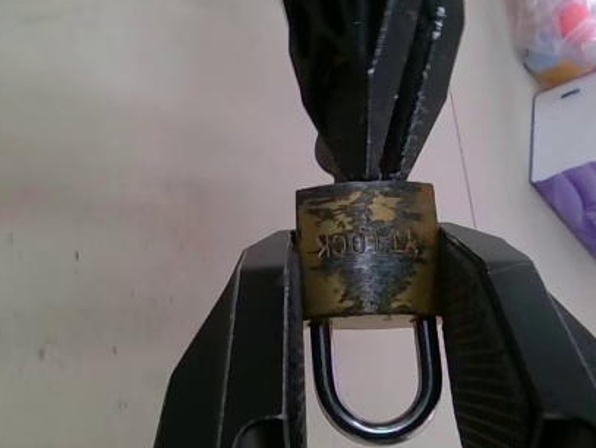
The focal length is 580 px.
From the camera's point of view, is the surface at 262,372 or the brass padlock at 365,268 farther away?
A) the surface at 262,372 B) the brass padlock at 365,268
B
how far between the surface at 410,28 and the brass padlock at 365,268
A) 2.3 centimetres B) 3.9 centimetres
B
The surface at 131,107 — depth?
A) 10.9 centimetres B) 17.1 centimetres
B
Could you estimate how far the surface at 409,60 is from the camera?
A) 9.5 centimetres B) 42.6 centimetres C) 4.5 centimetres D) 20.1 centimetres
A
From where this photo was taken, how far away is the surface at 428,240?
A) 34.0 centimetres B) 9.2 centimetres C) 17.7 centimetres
B
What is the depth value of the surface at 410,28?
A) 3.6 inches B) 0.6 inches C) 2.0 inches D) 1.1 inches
A
